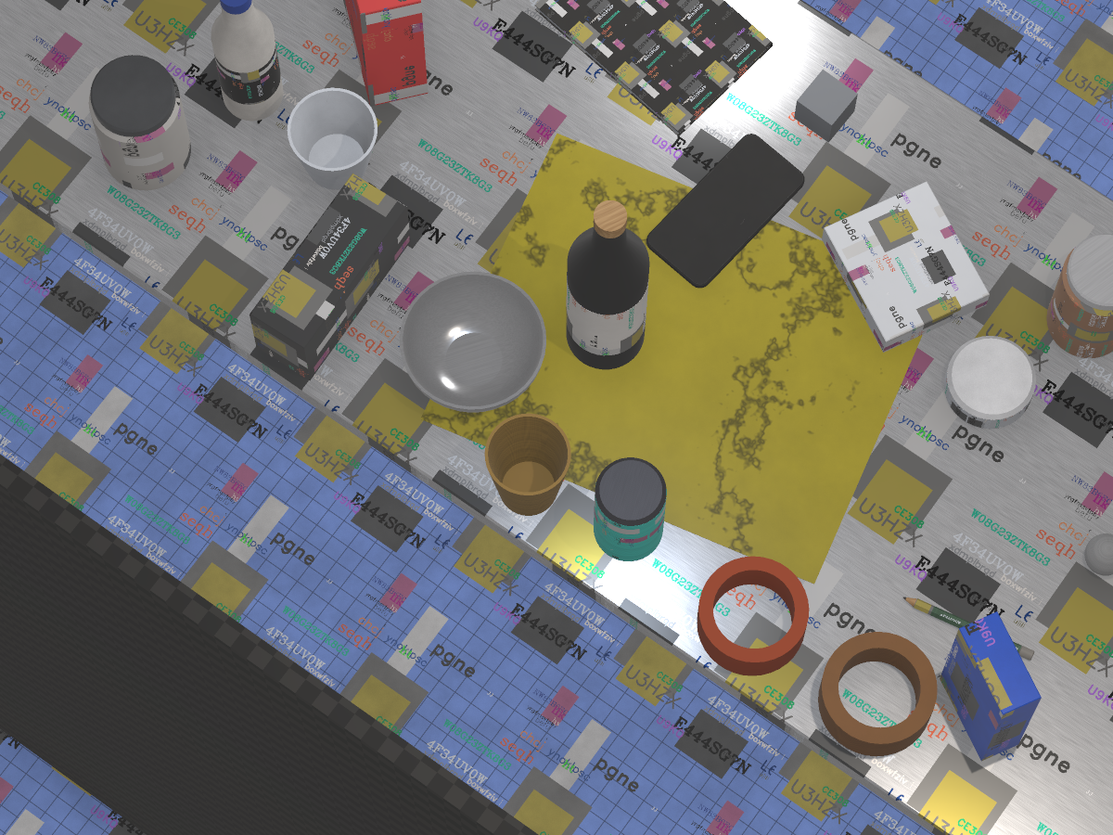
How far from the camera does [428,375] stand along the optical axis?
359.1 cm

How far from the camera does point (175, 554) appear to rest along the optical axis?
173.34 inches

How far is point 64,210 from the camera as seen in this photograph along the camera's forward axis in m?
3.66

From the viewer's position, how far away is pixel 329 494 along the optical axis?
4.43 metres

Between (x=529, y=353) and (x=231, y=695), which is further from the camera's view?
(x=529, y=353)

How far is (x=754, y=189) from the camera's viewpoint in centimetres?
366.1

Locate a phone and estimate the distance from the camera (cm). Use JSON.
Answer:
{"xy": [725, 211], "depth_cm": 365.3}

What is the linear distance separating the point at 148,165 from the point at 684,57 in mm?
541

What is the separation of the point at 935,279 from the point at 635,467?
376mm

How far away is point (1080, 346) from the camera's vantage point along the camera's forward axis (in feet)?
11.75

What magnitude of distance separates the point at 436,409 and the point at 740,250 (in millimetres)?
336

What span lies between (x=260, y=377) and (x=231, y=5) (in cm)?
105.1

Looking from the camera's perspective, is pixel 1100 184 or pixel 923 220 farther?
pixel 1100 184

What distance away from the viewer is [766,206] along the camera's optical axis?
365.5 cm

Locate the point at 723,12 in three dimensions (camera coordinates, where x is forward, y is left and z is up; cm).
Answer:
(372.0, -16.6, 40.2)

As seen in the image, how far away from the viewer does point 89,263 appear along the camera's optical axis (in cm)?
452.1

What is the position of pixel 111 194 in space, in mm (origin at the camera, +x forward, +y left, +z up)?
(3667, 435, 218)

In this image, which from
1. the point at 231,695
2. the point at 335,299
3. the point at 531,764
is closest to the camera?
the point at 231,695
